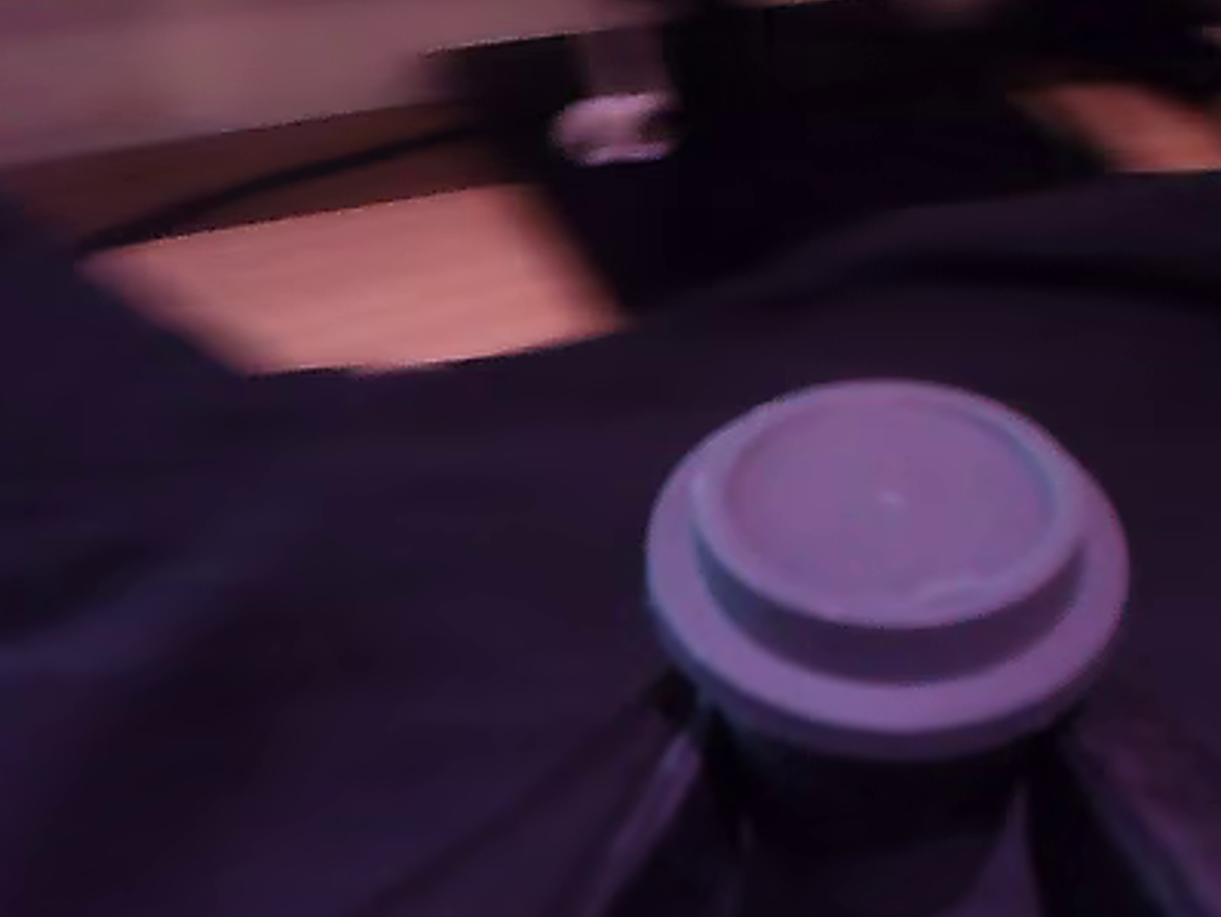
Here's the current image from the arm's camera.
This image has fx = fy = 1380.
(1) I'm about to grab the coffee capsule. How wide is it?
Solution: 32 mm
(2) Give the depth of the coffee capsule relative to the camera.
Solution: 95 mm
